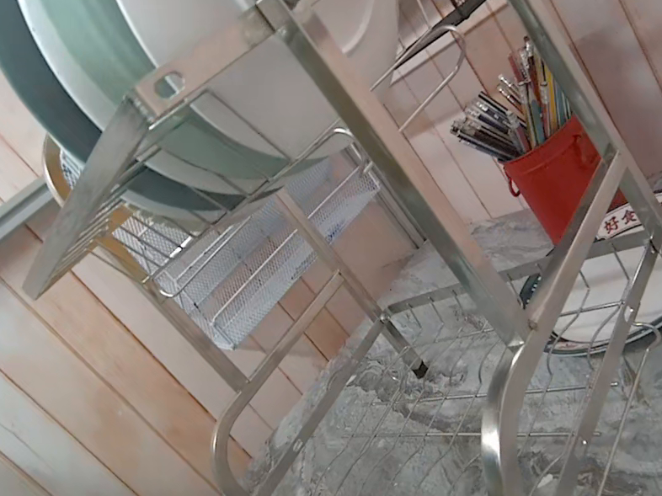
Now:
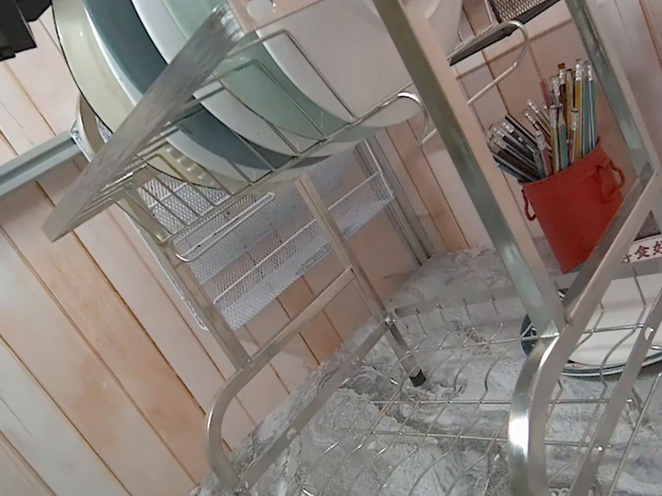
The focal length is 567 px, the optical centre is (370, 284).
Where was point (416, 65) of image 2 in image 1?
[340, 103]
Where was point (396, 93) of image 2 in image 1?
[330, 129]
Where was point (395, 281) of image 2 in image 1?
[393, 269]
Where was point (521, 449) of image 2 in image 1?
[496, 461]
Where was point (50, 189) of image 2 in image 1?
[39, 229]
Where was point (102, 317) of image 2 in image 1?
[108, 347]
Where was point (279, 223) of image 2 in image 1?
[268, 231]
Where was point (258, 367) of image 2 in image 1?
[257, 386]
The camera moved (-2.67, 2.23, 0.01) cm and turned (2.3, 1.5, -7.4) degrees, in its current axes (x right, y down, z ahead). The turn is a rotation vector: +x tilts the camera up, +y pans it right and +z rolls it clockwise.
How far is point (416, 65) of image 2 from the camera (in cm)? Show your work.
In image 1: (340, 103)
Lens distortion: small, but non-square pixels can throw off triangulation
Estimated depth ≈ 22.7 cm
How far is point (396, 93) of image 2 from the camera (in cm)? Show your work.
In image 1: (330, 129)
Lens distortion: small, but non-square pixels can throw off triangulation
Estimated depth ≈ 26.3 cm
